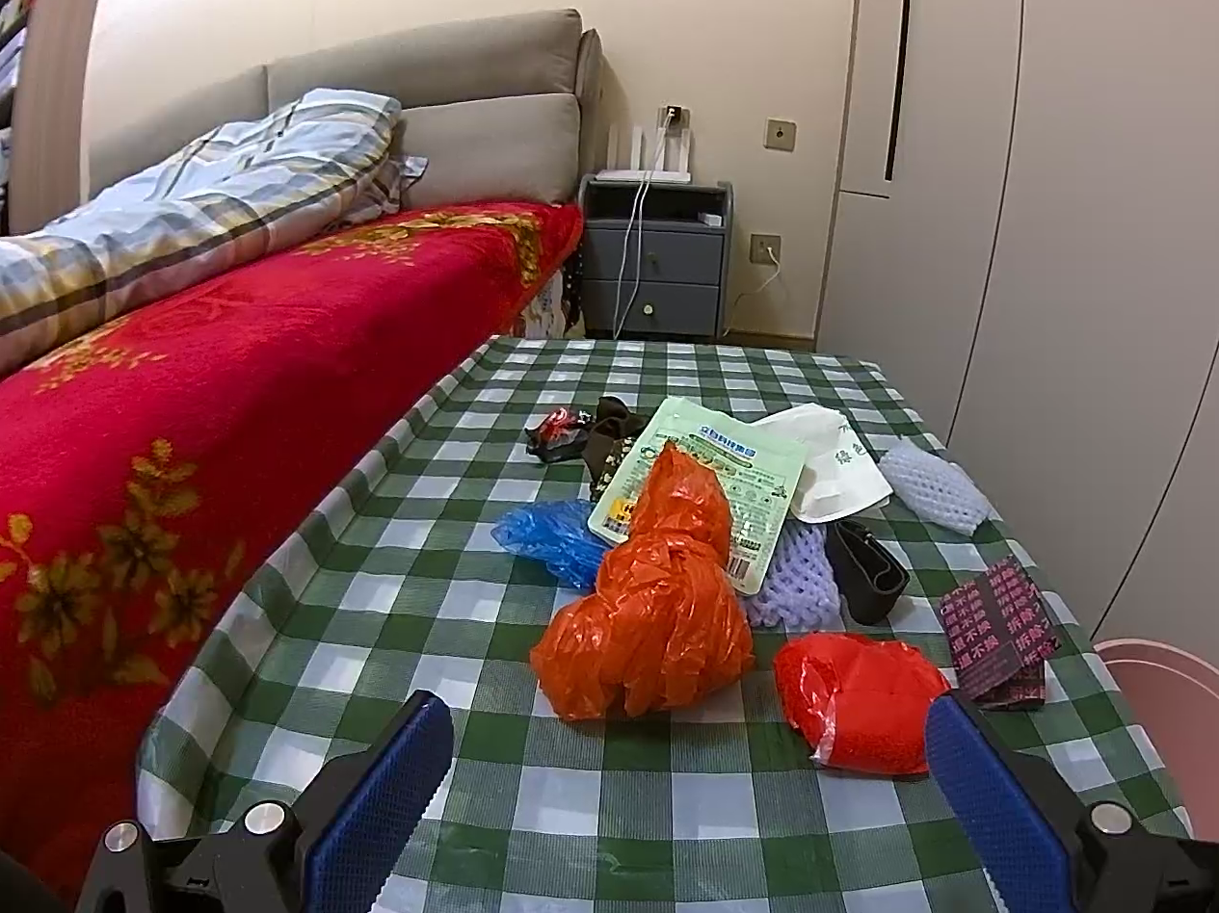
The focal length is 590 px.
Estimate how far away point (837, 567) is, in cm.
32.9
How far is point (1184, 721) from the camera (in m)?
0.336
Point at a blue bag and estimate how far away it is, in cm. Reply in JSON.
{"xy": [547, 540], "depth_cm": 31.0}
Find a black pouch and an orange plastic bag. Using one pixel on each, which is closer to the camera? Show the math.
Black pouch: pixel (869, 574), depth ≈ 32.7 cm
Orange plastic bag: pixel (652, 613), depth ≈ 21.5 cm
Depths: 21.5 < 32.7
Closer: orange plastic bag
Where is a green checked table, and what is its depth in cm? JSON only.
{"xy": [652, 871], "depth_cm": 18.6}
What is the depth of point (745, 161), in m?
1.411
